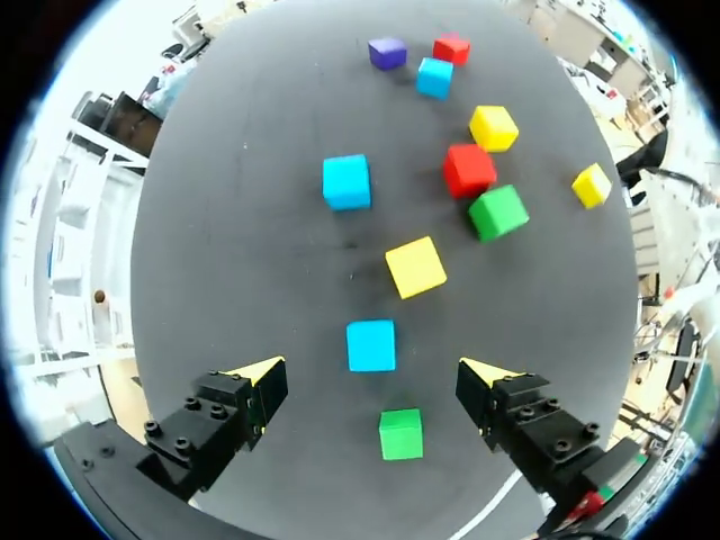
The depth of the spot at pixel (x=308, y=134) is 0.192 m.
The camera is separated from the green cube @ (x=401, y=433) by 0.140 m.
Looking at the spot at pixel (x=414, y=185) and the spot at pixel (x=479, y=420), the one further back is the spot at pixel (x=414, y=185).
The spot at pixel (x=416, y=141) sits 0.182 m from the camera.
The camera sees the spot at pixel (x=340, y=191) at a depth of 0.157 m.
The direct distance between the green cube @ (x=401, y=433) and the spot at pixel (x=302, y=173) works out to 0.224 m.
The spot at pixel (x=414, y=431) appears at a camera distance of 0.140 m.
